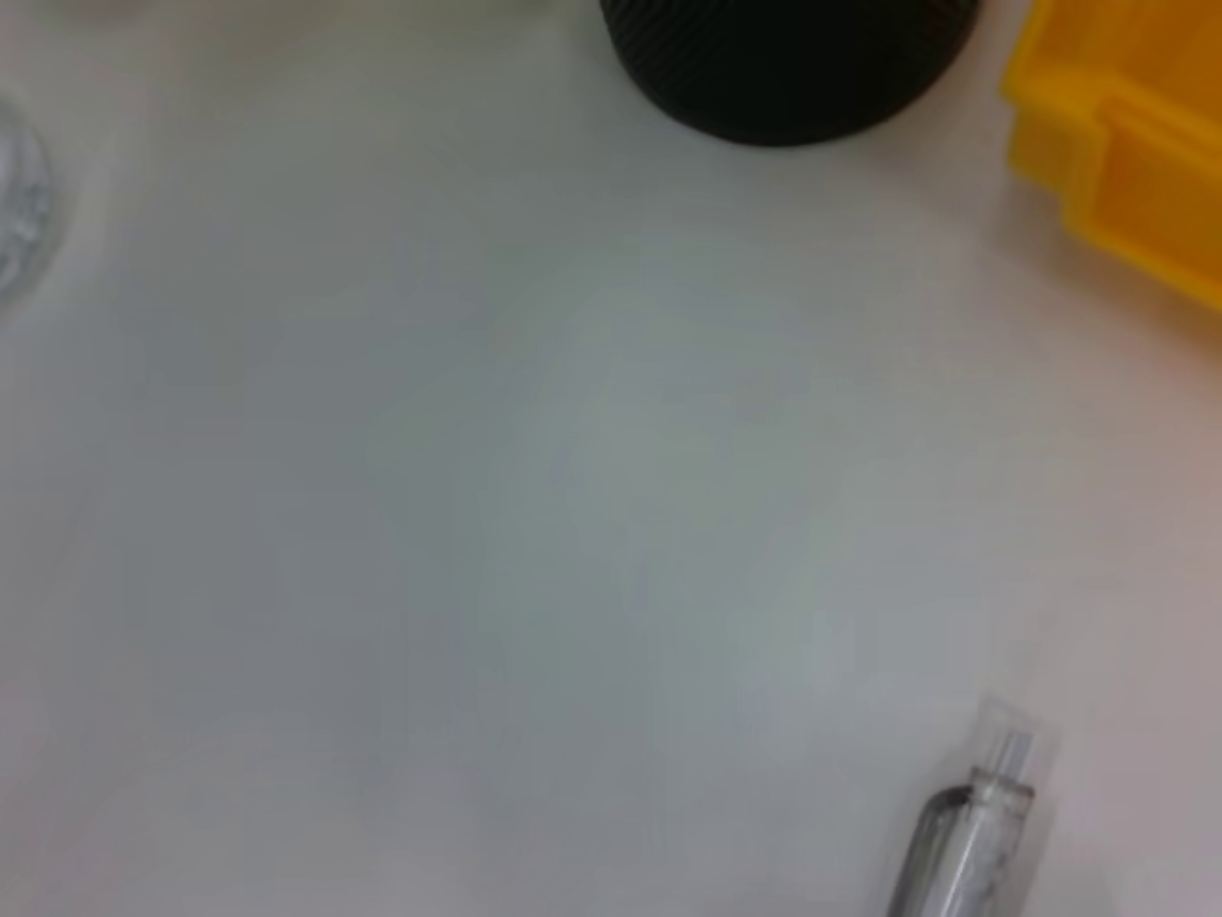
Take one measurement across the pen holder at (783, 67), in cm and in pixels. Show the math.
Actual size ≈ 6.2 cm
Opposite edges: (627, 73), (942, 73)
Apparent size = 942 - 627 = 315 px
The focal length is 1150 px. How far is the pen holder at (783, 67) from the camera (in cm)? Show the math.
Distance = focal length * actual size / apparent size = 1150 * 6.2 / 315 = 22.6 cm
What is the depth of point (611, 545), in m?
0.224
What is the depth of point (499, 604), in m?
0.225
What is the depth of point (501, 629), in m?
0.224
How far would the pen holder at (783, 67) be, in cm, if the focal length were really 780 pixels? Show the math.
Distance = focal length * actual size / apparent size = 780 * 6.2 / 315 = 15.4 cm
